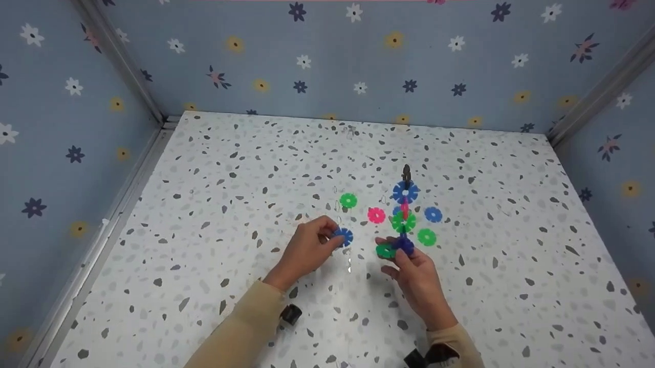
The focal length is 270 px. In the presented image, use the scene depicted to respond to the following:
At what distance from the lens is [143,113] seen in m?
0.772

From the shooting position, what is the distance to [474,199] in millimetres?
680

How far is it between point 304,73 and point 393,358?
0.670 meters

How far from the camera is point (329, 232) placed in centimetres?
50.4

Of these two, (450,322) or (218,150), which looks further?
(218,150)

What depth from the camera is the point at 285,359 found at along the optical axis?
18.62 inches

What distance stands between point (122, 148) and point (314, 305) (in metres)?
0.647

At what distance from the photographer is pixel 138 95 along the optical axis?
73.5cm

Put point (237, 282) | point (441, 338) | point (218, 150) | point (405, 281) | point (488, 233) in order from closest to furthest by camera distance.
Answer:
point (441, 338), point (405, 281), point (237, 282), point (488, 233), point (218, 150)

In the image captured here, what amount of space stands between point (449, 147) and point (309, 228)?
1.700ft

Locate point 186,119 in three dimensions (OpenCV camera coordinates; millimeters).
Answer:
(-437, -201, 792)

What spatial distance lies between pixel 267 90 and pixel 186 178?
31.8cm

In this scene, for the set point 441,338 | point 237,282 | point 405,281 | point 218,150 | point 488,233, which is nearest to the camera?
point 441,338

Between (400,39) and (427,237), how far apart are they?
46.5 cm

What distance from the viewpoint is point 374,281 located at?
1.824 feet

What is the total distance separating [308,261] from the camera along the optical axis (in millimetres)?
446

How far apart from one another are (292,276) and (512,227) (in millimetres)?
533

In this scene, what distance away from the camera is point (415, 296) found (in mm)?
447

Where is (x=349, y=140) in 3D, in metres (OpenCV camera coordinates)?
(0.042, -0.135, 0.770)

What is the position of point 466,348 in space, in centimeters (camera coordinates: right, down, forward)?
(19.6, 24.0, 40.1)

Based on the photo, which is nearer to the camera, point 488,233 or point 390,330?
point 390,330

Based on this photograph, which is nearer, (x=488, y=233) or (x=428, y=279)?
(x=428, y=279)

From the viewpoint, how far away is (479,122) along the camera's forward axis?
0.803 m
